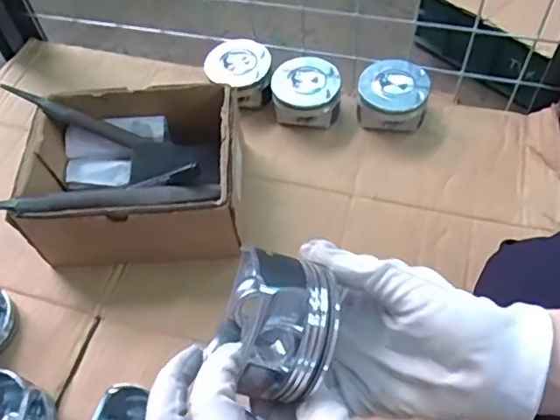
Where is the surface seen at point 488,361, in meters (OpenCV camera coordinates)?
(0.108, 0.079, 0.291)

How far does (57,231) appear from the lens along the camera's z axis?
502 millimetres

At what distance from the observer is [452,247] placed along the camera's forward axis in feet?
1.756

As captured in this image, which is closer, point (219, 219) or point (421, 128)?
point (219, 219)

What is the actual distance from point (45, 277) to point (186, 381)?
32.1cm

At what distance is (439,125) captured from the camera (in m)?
0.629

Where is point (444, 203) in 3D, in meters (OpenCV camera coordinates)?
(0.168, -0.007, 0.571)

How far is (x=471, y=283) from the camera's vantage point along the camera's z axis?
51.2 centimetres

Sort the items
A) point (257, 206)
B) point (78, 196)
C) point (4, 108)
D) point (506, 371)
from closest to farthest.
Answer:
1. point (506, 371)
2. point (78, 196)
3. point (257, 206)
4. point (4, 108)

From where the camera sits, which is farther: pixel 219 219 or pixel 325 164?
pixel 325 164

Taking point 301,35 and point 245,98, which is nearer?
point 245,98

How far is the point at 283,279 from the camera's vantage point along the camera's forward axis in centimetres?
28.9

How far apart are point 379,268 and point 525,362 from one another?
0.087 meters

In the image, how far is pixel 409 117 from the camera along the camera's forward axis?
1.993 feet

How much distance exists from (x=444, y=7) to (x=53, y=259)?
2.202 ft

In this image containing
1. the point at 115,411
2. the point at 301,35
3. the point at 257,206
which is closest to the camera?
the point at 115,411

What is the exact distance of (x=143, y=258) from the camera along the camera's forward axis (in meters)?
0.545

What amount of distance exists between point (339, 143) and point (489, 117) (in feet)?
0.567

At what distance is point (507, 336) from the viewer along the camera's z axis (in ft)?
0.944

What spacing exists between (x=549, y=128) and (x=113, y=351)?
1.596 feet

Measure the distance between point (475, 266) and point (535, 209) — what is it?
0.096 metres

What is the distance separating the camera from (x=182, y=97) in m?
0.559

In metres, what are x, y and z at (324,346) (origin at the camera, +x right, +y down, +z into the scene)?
(0.023, 0.071, 0.293)
